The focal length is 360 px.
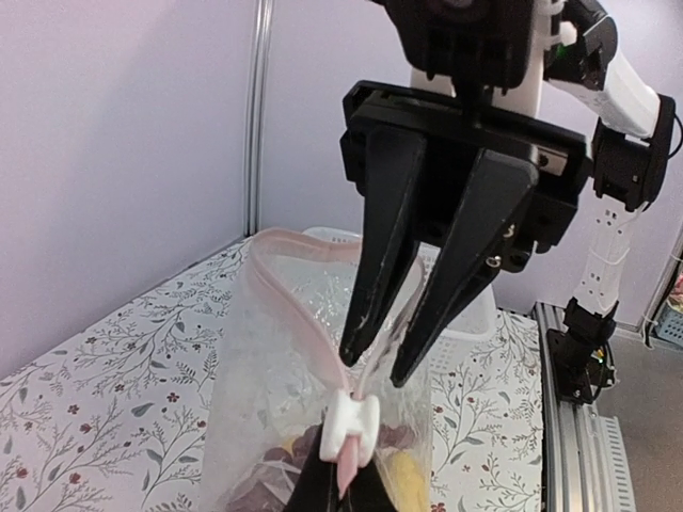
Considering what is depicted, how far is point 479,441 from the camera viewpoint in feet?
1.322

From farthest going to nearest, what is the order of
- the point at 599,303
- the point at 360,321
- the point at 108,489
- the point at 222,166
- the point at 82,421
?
the point at 222,166
the point at 599,303
the point at 82,421
the point at 108,489
the point at 360,321

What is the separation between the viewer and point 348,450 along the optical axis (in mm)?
75

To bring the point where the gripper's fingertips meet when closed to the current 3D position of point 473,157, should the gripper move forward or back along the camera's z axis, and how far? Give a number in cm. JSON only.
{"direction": "forward", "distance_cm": 2.2}

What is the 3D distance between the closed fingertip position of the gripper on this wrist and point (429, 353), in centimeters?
41.6

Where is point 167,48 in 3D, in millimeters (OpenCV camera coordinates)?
(-304, -361, 531)

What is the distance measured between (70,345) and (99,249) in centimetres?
16.8

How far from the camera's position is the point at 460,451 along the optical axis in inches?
15.26

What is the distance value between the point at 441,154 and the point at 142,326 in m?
0.571

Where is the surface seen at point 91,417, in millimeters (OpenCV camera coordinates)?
(-312, 210, 355)

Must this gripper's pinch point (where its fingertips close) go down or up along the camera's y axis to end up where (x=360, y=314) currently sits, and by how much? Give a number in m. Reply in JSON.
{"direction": "up", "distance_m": 0.033}

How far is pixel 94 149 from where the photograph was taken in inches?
18.37

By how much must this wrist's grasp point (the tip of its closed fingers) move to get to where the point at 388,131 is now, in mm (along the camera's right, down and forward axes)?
(18, -94, 29)

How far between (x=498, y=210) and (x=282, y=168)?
802 millimetres

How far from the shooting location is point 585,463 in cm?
35.2

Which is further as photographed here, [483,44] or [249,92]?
[249,92]

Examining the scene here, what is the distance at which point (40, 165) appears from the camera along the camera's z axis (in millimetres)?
384

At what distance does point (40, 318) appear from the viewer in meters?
0.428

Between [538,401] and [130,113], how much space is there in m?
0.800

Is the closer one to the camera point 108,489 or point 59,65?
point 108,489

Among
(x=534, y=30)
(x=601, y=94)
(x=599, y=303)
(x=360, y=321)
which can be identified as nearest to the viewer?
(x=534, y=30)

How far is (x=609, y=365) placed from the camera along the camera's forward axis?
20.86 inches

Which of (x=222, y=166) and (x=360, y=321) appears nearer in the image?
(x=360, y=321)

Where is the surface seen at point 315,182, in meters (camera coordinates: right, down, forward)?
(-0.053, -0.161, 0.844)

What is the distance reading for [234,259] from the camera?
782mm

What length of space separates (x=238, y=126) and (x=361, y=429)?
82.5 cm

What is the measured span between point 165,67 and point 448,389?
710 mm
